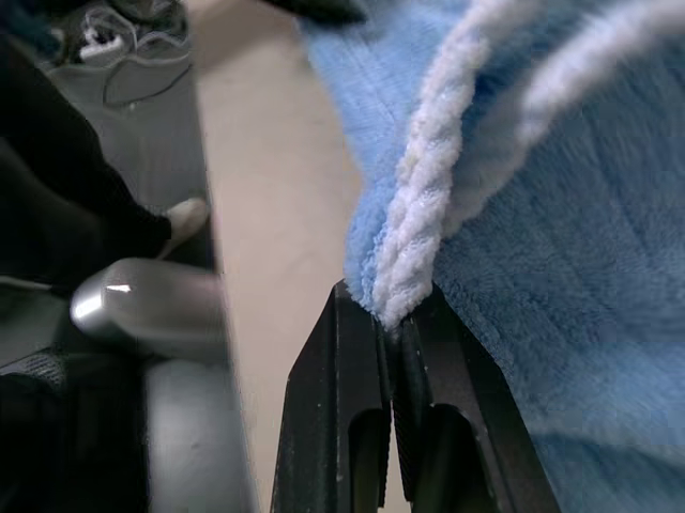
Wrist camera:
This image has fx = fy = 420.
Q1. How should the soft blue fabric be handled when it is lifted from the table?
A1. Grip it firmly and lift slowly

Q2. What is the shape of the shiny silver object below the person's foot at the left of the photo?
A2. Rounded and elongated

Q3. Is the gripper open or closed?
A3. The gripper is closed on the edge of the fabric.

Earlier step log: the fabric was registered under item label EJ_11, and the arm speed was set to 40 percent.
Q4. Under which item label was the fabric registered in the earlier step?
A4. EJ_11

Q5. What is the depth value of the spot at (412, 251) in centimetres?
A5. Seen from the camera, the spot at (412, 251) lies at a depth of 7 centimeters.

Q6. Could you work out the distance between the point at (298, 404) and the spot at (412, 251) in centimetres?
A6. The distance of the point at (298, 404) from the spot at (412, 251) is about 3 centimeters.

